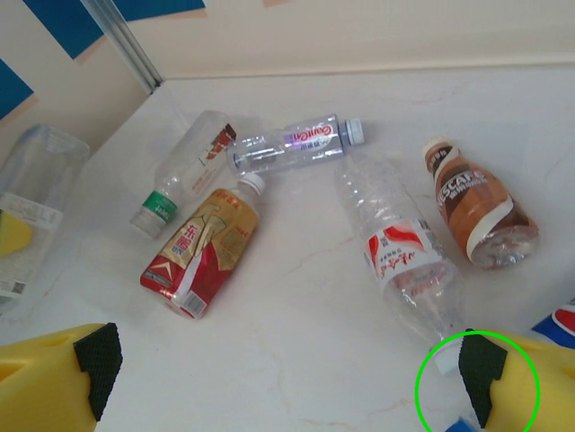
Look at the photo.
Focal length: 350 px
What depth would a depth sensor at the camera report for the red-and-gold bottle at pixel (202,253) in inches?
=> The red-and-gold bottle at pixel (202,253) sits about 14.7 inches away.
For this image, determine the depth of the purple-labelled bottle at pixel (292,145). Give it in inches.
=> 17.6 inches, roughly.
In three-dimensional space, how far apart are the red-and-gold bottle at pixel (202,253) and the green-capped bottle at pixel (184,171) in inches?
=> Somewhere around 5.9 inches.
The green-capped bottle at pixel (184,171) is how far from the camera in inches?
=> The depth is 18.8 inches.
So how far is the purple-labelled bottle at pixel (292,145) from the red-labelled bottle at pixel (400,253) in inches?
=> Roughly 8.6 inches in a straight line.
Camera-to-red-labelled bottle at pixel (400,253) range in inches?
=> Its depth is about 11.2 inches.
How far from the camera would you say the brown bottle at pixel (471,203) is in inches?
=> Depth: 11.8 inches.
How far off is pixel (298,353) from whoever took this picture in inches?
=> 13.0 inches, roughly.
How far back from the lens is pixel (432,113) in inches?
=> Looks like 18.3 inches.
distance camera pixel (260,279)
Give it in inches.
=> I'd estimate 15.5 inches.
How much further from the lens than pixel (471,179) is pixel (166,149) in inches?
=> Just about 12.6 inches.
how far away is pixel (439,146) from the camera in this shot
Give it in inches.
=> I'd estimate 14.9 inches.
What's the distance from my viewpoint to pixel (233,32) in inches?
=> The depth is 26.1 inches.
